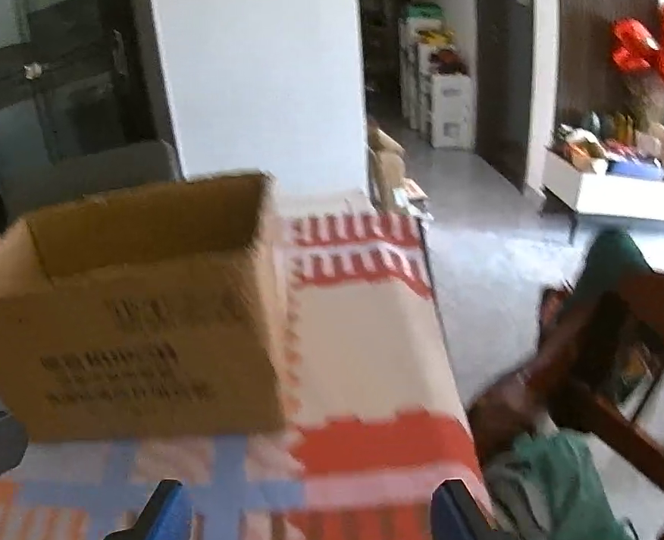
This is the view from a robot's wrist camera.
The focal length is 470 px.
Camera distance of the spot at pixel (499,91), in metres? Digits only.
3.158
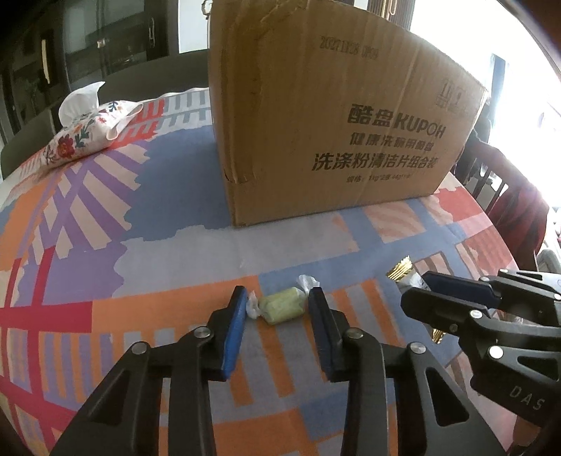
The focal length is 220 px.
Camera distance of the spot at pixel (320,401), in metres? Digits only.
0.093
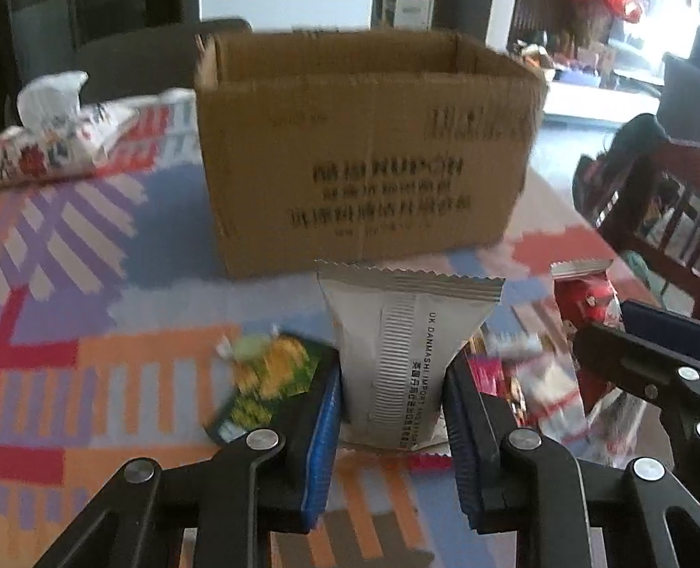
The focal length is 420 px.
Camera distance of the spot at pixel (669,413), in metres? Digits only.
0.091
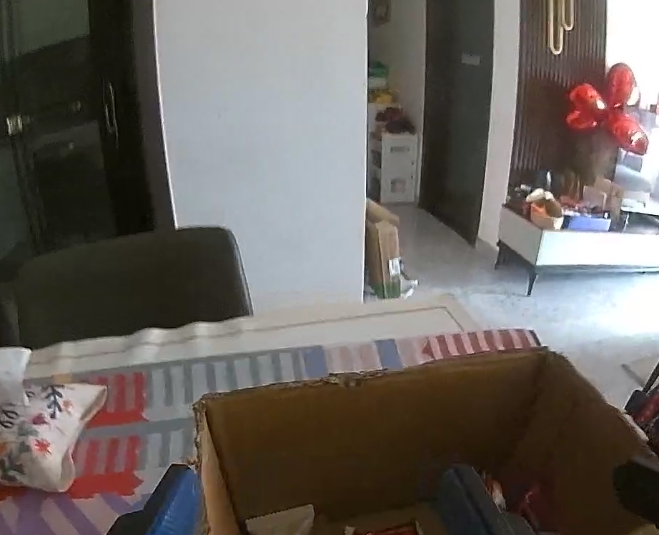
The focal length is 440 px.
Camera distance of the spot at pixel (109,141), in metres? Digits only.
1.213
